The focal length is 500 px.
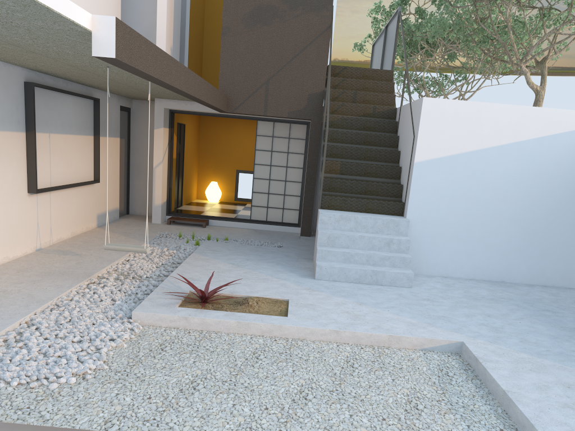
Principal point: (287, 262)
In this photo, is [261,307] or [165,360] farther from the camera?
[261,307]

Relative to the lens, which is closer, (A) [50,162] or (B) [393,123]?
(A) [50,162]

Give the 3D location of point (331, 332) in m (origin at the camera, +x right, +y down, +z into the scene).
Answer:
(0.38, 0.61, 4.30)

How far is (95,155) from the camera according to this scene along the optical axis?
25.5ft

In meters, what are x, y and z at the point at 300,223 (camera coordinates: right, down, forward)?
(0.24, -0.73, 9.34)

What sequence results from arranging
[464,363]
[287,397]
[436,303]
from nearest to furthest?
1. [287,397]
2. [464,363]
3. [436,303]

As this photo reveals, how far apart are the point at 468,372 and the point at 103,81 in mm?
5619

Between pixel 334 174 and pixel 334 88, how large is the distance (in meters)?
1.97

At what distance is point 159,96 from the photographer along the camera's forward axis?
804cm

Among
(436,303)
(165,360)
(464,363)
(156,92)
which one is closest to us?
(165,360)

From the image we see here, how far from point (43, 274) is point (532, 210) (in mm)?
5941

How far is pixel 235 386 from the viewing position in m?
3.37

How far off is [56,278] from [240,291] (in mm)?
1965

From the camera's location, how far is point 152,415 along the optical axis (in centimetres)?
294

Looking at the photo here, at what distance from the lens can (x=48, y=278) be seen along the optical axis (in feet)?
17.2

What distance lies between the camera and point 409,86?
7.02m

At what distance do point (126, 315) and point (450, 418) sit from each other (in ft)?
9.32

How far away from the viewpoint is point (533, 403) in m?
3.26

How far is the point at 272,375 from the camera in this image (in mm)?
3592

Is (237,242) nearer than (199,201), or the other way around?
(237,242)

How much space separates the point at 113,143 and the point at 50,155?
2.25 metres

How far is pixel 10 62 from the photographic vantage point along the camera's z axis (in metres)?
5.28

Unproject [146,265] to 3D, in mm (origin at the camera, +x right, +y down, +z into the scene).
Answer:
(-1733, 42, 6082)
